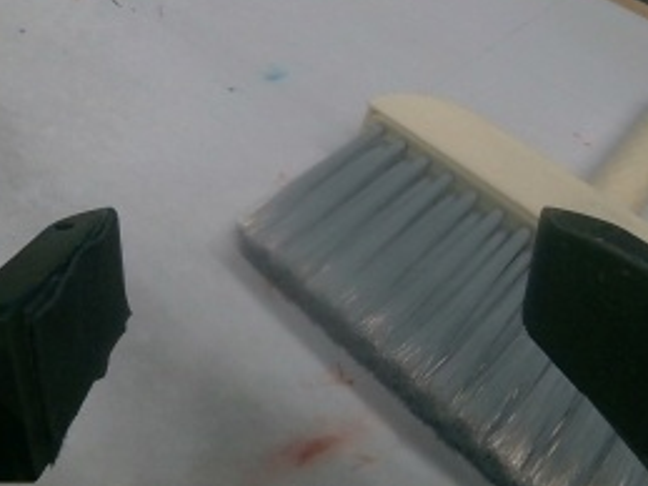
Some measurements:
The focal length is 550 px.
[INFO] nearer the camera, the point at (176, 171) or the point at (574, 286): The point at (574, 286).
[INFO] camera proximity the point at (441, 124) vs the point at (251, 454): The point at (251, 454).
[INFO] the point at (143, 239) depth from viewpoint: 0.154 m.
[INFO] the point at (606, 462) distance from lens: 0.134 m.
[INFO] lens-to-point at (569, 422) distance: 0.137 m.
